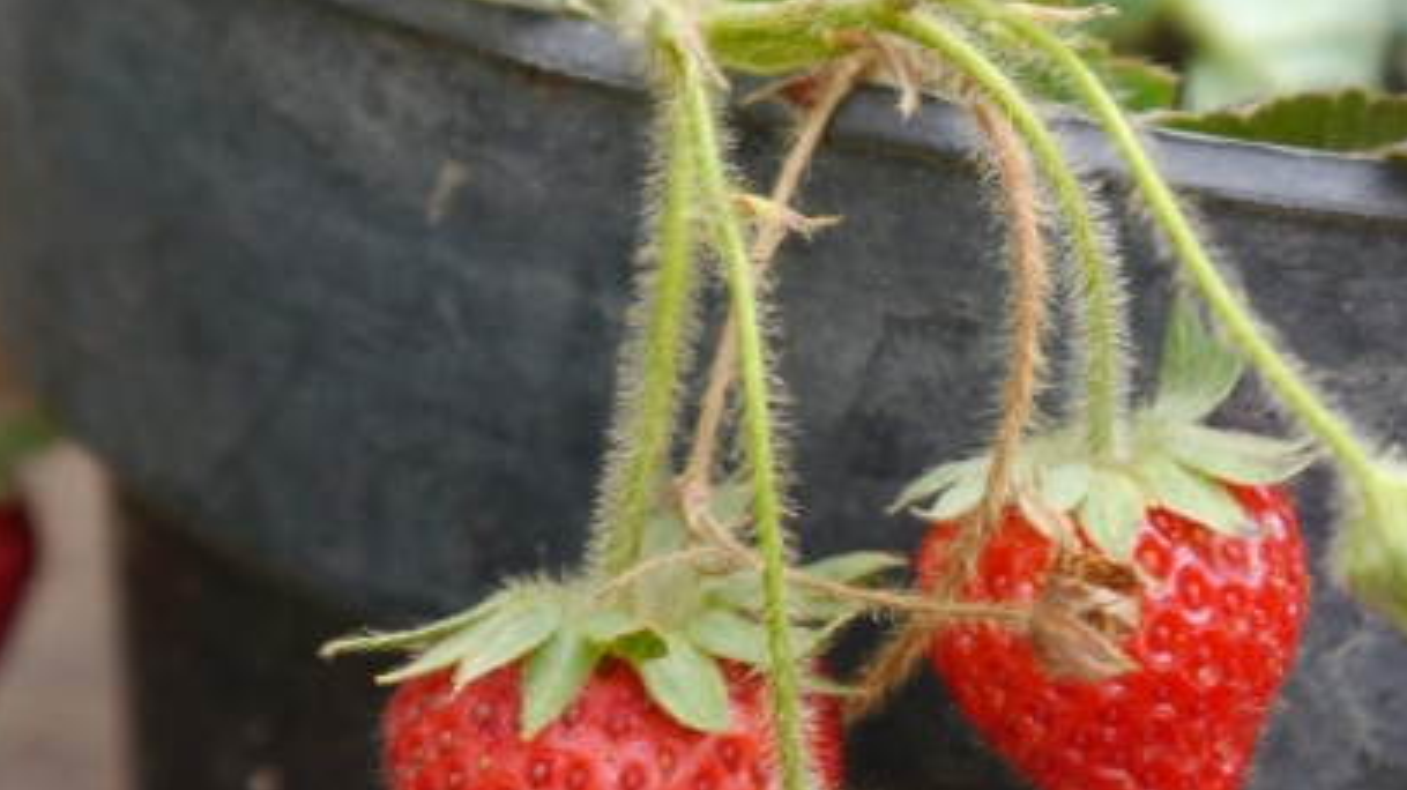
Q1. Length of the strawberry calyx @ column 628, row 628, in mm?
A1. 34 mm, roughly.

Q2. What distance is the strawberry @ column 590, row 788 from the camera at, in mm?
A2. Approximately 222 mm.

